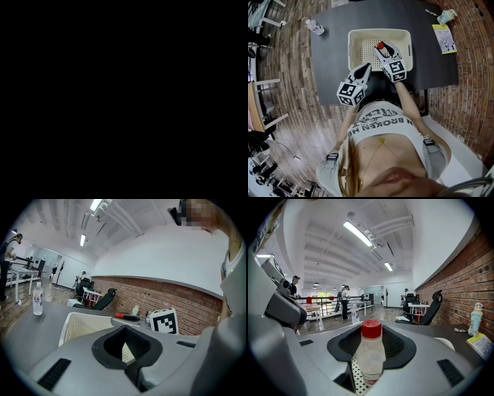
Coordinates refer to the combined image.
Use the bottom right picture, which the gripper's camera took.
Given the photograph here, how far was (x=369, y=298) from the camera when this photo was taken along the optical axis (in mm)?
4148

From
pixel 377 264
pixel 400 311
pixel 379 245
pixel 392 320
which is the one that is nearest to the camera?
pixel 379 245

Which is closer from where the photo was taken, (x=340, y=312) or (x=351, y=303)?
(x=351, y=303)

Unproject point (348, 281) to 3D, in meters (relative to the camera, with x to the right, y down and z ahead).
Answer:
(-2.414, -1.657, 5.657)

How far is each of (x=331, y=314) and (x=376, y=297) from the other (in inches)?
158.94

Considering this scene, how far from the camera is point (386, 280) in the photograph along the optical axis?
16.357 ft

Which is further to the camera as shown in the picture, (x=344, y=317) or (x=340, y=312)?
(x=340, y=312)

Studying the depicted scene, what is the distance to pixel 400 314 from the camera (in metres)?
2.94

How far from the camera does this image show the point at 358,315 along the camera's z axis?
1.822 feet

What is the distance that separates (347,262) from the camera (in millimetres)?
3685

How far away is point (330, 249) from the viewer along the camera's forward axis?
222.1 centimetres

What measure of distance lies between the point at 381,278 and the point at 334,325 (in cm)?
503.3

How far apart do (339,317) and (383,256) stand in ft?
11.73

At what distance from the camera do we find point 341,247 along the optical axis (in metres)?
2.16

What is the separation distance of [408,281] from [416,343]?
4.81 m

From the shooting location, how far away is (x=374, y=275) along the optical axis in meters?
5.63

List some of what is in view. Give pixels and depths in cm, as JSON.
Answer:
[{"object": "red cap", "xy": [372, 329], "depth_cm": 8.2}]

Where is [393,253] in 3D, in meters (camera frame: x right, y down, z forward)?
(1.111, -2.255, 2.442)
